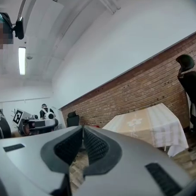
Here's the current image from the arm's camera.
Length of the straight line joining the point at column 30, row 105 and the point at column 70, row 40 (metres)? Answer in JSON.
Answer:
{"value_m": 3.15}
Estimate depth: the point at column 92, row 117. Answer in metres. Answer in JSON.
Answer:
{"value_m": 1.82}
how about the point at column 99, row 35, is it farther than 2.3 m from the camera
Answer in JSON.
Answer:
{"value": false}
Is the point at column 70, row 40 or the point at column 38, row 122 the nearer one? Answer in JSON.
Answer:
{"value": "point at column 38, row 122"}
